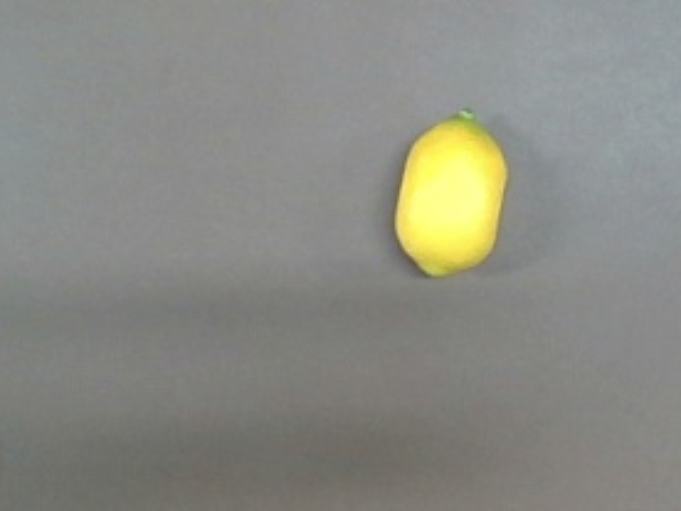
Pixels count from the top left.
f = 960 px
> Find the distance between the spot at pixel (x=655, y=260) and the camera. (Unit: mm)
Roughly 550 mm from the viewpoint.
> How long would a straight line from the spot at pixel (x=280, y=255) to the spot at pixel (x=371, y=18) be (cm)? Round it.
Just about 15 cm.
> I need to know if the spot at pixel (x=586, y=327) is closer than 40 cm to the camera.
No.
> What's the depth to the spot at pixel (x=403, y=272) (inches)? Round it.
Looks like 23 in.
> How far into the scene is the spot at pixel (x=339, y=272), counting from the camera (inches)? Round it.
The spot at pixel (x=339, y=272) sits about 23 in away.
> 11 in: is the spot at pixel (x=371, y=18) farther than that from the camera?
Yes.
